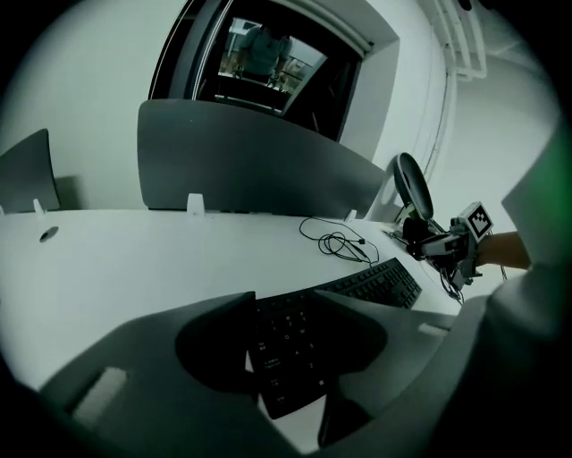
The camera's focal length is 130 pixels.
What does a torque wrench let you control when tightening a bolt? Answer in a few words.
How tightly it is turned
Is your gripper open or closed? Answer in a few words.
It is open.
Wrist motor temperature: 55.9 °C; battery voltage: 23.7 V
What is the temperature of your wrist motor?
My wrist motor is at 55.9 °C.
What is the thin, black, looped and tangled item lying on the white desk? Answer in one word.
Cable
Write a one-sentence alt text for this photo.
A gripper's view of a white desk with a black keyboard and a coiled cable in front of a dark divider panel.
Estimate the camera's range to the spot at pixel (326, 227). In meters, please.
0.441 meters.
